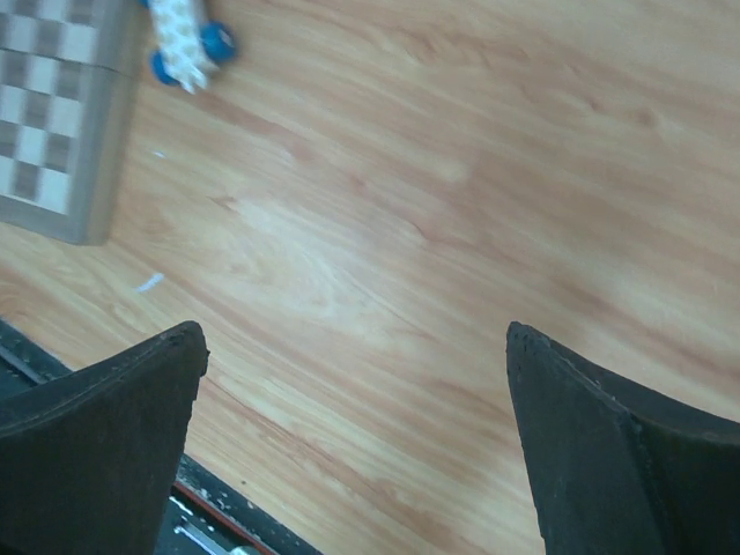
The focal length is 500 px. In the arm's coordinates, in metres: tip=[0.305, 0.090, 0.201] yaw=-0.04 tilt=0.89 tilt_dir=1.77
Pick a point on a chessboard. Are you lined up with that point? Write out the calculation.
Chessboard: at (12, 80)
Going straight down, the gripper lands at: (445, 295)
Offset right in the image ~ -0.361 m
Offset up in the image ~ 0.180 m
Image right, in the arm's axes = (cos(yaw), sin(yaw)) = (cos(-0.04), sin(-0.04)) = (0.999, -0.040)
Image up, in the arm's axes = (-sin(yaw), cos(yaw)) = (0.040, 0.999)
Move = offset right * image right + offset up * image up = -0.361 * (0.999, -0.040) + 0.180 * (0.040, 0.999) = (-0.353, 0.194) m
Goal = tip + move = (0.305, 0.090) + (-0.353, 0.194) = (-0.048, 0.284) m
Length of the move = sqrt((-0.353)**2 + 0.194**2) = 0.403 m
Lined up (within 0.02 m)? 0.403 >= 0.02, so no
